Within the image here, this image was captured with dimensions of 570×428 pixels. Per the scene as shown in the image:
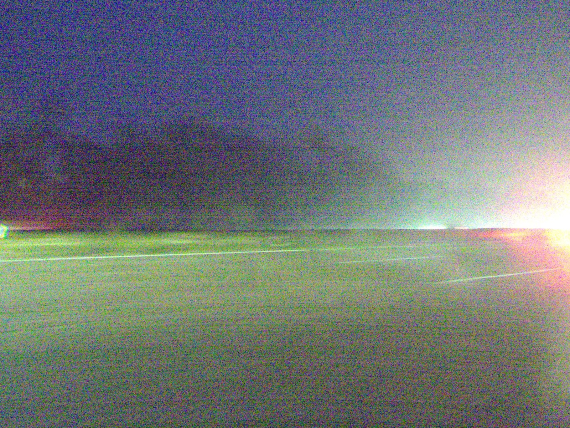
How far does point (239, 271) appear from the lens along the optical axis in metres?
8.92

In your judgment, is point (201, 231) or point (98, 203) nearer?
point (201, 231)

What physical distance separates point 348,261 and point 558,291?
5235 mm

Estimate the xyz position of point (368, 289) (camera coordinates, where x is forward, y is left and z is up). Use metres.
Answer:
(7.32, -1.73, -1.49)

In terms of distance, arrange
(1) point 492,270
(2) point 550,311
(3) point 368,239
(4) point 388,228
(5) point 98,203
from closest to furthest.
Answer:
(2) point 550,311 < (1) point 492,270 < (3) point 368,239 < (4) point 388,228 < (5) point 98,203

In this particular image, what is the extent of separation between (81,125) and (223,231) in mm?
13136

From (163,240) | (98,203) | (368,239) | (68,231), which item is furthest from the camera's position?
(98,203)

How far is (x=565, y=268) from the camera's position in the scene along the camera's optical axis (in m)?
11.3

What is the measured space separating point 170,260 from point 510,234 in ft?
88.0

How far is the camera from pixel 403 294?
6.95 metres

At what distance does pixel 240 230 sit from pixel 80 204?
1103 inches

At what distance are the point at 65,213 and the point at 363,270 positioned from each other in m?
35.9

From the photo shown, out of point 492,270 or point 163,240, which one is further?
point 163,240

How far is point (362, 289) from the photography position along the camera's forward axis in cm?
724

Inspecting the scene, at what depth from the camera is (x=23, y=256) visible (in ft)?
34.6

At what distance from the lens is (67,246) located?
1166 cm

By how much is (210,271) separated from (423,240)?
16.5m

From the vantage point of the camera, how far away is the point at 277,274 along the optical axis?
8770mm

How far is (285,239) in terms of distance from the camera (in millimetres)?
16442

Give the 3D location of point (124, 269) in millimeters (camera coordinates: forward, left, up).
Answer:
(8913, 4132, -1355)

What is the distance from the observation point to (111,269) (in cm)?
891

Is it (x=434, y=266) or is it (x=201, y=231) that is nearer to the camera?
(x=434, y=266)

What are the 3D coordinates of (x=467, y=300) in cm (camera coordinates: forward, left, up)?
(665, -342, -155)
